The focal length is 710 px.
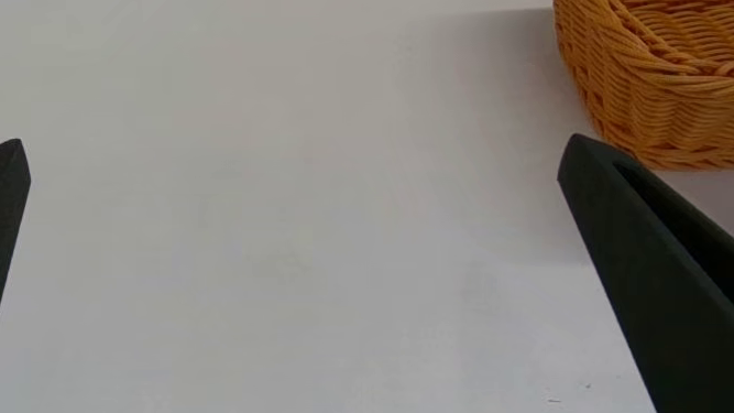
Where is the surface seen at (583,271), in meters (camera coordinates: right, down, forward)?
(0.099, 0.030, 0.353)

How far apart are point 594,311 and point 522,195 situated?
0.072 m

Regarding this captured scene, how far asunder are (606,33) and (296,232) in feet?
0.558

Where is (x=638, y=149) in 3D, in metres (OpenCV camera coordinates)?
(0.135, -0.029, 0.385)

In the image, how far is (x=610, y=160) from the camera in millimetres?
116

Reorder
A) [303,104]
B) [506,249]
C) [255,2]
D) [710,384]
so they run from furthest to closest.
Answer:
[255,2]
[303,104]
[506,249]
[710,384]

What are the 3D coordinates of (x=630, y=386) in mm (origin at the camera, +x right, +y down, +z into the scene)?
(106, 74, 313)

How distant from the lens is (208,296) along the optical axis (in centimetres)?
32.5

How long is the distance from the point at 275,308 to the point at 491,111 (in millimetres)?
183

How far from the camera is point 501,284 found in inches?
13.54

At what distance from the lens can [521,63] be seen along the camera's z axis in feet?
1.503

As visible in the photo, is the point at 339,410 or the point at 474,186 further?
the point at 474,186

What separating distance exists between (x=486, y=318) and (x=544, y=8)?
0.854 feet

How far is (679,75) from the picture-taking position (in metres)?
0.319

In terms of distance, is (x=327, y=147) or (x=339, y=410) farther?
(x=327, y=147)

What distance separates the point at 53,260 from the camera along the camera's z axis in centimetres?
32.9

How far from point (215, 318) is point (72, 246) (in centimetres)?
8.6

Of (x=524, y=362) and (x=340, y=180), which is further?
(x=340, y=180)

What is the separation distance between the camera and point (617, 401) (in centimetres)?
30.8

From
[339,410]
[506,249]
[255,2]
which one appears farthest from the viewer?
[255,2]

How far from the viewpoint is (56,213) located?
0.350 metres

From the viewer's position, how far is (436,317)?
0.328 m

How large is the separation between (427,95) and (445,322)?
0.157 m
